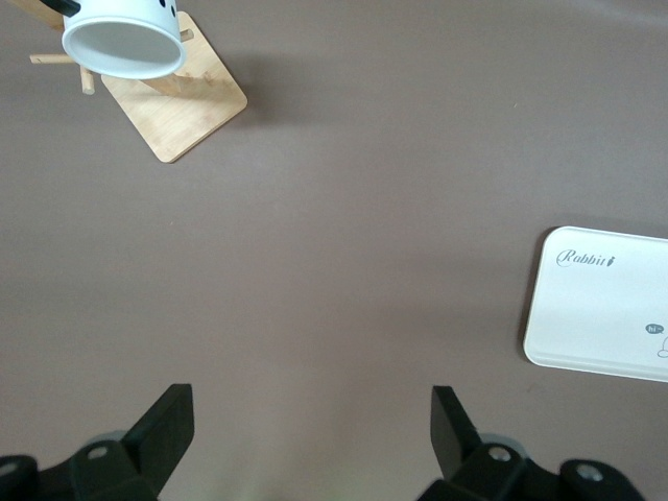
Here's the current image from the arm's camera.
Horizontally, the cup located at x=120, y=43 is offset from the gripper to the left.
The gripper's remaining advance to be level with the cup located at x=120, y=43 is 22.8 centimeters.
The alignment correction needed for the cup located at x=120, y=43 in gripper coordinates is 19.1 centimeters to the left and 23.9 centimeters up.
